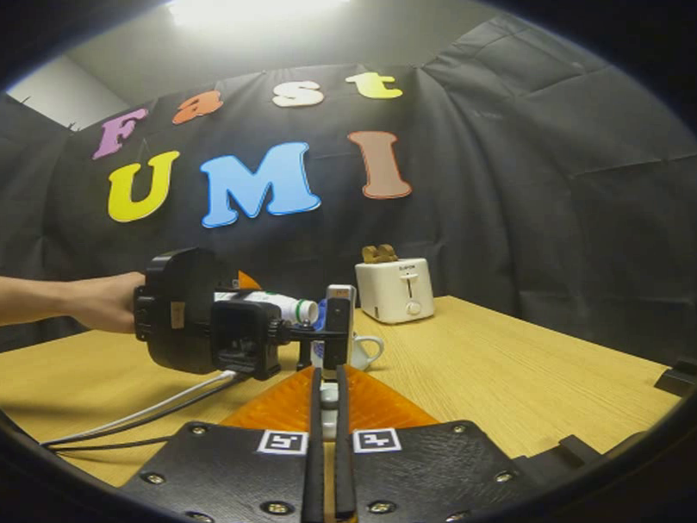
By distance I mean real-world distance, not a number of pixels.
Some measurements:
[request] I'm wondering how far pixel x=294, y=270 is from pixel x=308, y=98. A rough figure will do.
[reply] approx. 0.69 m
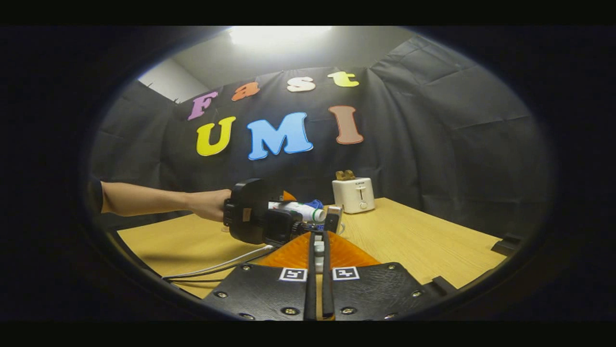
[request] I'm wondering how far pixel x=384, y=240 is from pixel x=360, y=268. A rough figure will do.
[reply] approx. 0.27 m
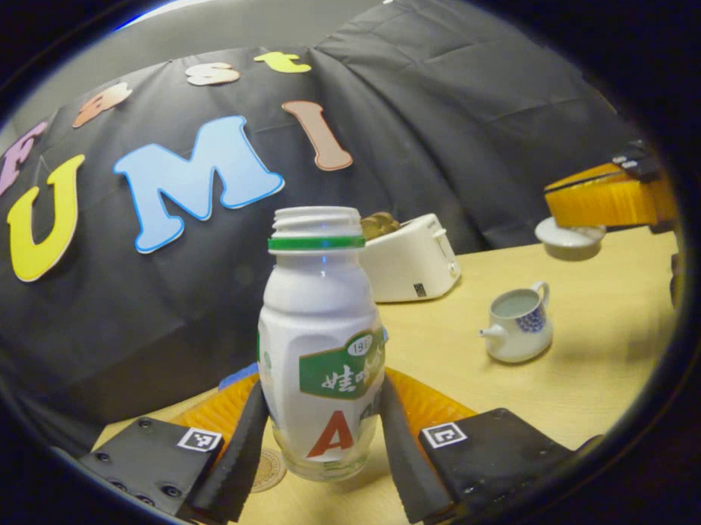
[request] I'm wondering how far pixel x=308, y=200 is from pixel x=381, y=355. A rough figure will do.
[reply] approx. 0.54 m
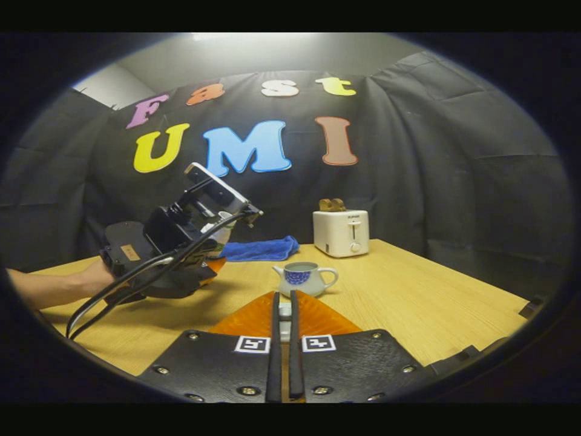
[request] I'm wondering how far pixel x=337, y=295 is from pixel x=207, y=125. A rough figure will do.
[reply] approx. 0.85 m
